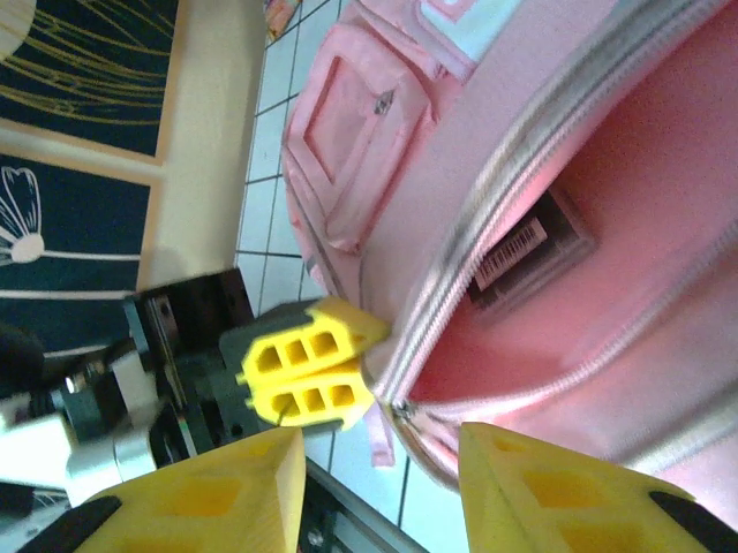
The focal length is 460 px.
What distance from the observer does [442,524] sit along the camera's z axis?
308 millimetres

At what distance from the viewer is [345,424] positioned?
19.6 centimetres

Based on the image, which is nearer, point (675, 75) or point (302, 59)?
point (675, 75)

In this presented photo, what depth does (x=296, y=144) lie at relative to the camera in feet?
1.191

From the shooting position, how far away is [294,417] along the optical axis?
0.635 feet

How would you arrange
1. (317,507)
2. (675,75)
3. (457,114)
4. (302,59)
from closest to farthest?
(675,75), (457,114), (317,507), (302,59)

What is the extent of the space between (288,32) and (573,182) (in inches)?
21.76

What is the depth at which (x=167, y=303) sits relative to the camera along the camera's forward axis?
20.2 cm

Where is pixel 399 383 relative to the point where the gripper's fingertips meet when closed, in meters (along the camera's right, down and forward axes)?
(0.008, 0.000, 0.061)

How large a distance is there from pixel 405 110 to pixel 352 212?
2.72 inches

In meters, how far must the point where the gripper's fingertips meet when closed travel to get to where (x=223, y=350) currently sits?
0.114

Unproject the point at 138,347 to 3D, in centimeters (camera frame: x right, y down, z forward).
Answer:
(-10.0, 2.9, 19.7)

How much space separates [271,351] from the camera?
0.192 metres

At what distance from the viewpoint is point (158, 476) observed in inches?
2.77

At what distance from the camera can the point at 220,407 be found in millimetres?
196

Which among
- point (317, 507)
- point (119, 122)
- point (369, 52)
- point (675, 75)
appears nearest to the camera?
point (675, 75)

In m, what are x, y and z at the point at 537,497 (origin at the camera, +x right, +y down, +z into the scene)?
(0.026, 0.033, 0.070)

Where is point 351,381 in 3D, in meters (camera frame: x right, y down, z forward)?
(-0.007, 0.041, 0.187)

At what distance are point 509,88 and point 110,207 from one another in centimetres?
62.0

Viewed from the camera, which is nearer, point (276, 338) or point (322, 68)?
point (276, 338)

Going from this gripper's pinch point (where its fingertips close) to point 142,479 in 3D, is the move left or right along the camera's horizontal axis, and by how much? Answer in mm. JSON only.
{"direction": "left", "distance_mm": 37}

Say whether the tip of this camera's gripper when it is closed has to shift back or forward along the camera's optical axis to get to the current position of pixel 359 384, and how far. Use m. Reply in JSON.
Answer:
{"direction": "forward", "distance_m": 0.095}

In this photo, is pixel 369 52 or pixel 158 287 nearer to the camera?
pixel 158 287

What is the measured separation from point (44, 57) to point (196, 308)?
1.918ft

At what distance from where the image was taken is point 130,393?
0.669 ft

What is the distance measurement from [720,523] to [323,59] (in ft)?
1.200
